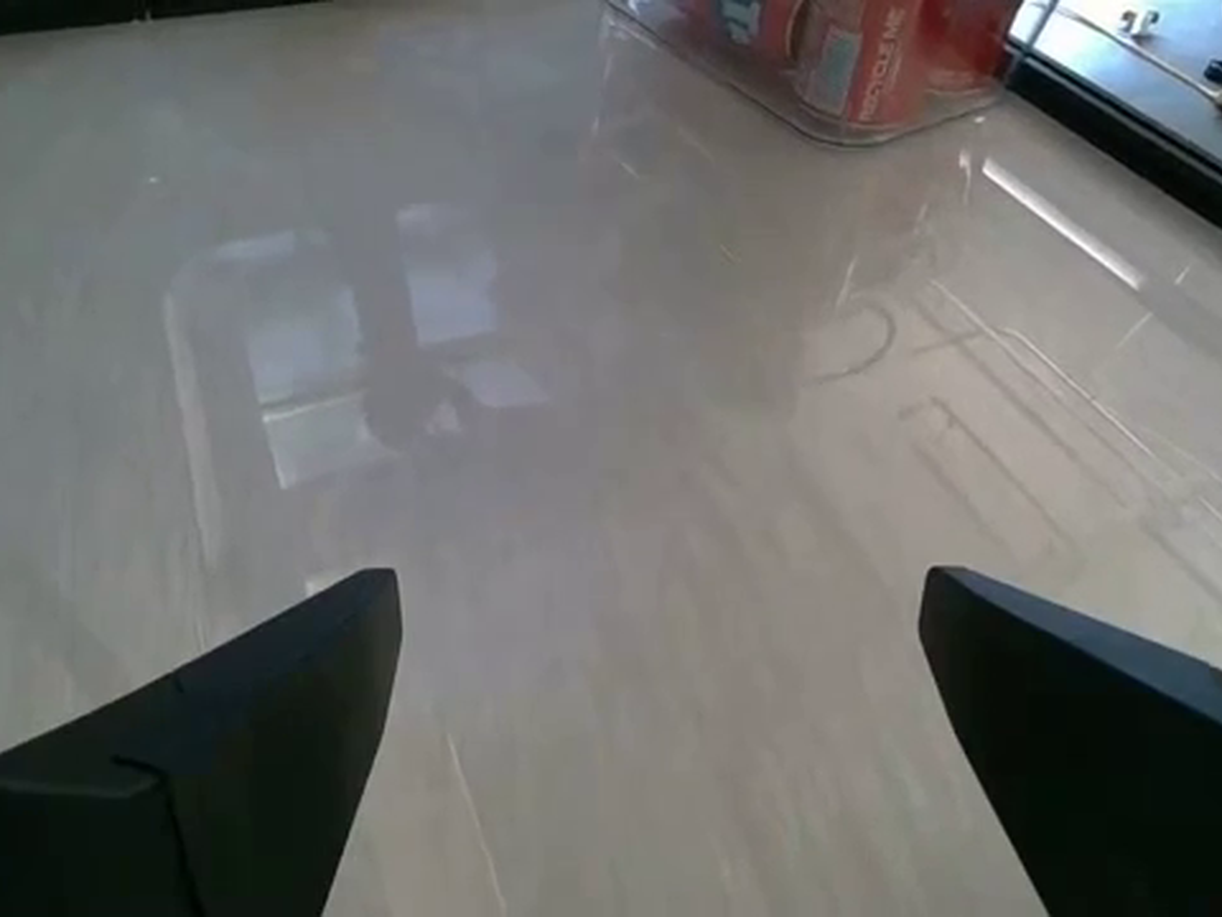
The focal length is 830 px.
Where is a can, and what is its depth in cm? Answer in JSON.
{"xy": [864, 80], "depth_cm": 40.6}
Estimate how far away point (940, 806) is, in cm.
21.1
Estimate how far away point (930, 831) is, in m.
0.207
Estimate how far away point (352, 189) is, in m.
0.380
